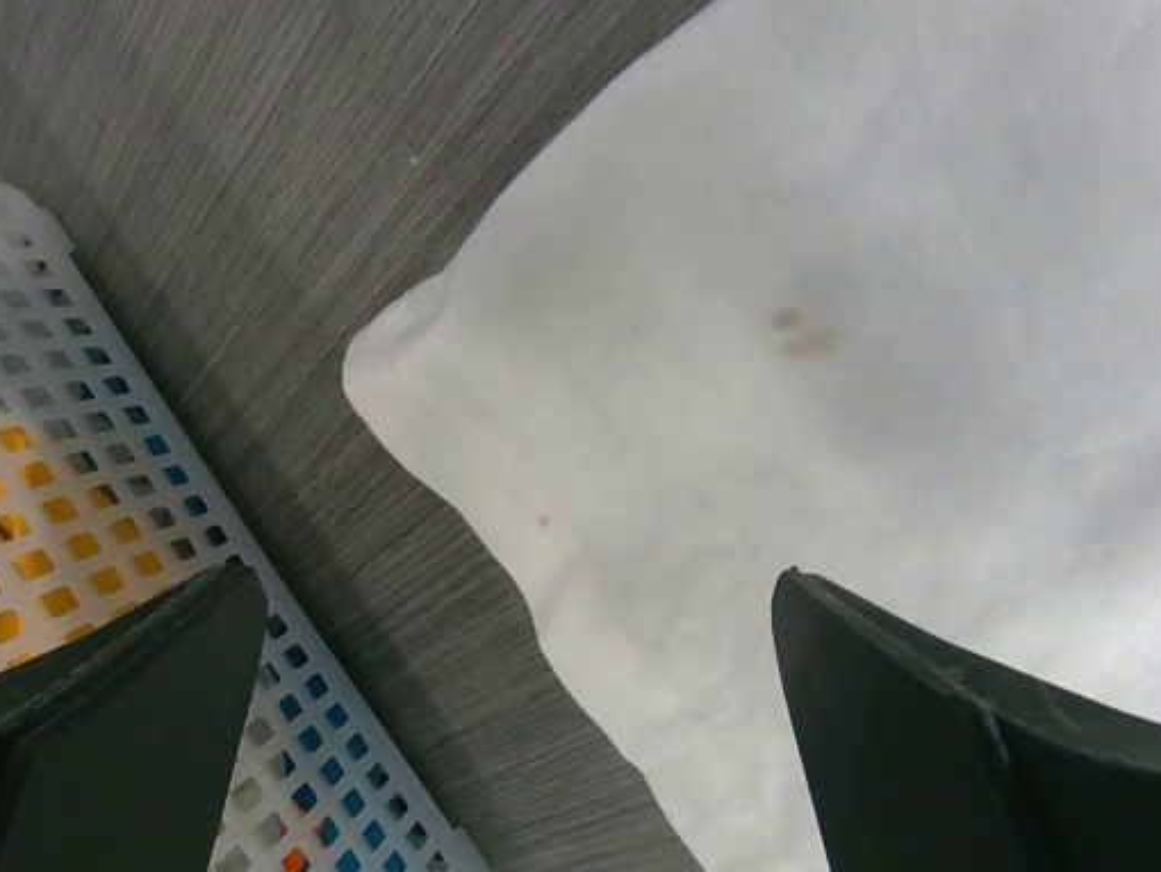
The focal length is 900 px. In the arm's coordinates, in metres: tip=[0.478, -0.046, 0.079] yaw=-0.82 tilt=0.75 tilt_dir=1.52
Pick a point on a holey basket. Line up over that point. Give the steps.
Holey basket: at (5, 472)
Spot straight below the gripper: (670, 475)
Error right in the image ≈ -0.140 m
Error up in the image ≈ -0.005 m
Image right, in the arm's axes = (cos(yaw), sin(yaw)) = (cos(-0.82), sin(-0.82)) = (0.682, -0.731)
Image up, in the arm's axes = (-sin(yaw), cos(yaw)) = (0.731, 0.682)
Move = error right * image right + error up * image up = -0.140 * (0.682, -0.731) + (-0.005) * (0.731, 0.682) = (-0.099, 0.099) m
Target = tip + move = (0.478, -0.046) + (-0.099, 0.099) = (0.379, 0.053) m
Length of the move = sqrt((-0.099)^2 + 0.099^2) = 0.140 m
Lined up to begin with (within 0.02 m)? 0.140 >= 0.02, so no
